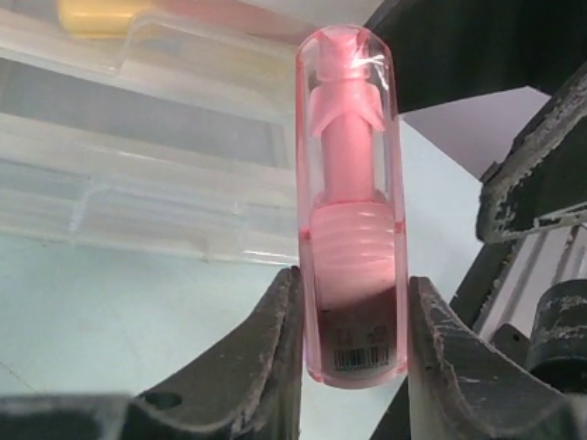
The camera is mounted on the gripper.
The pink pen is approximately 0.9 inches in width.
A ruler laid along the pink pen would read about 3.0 inches.
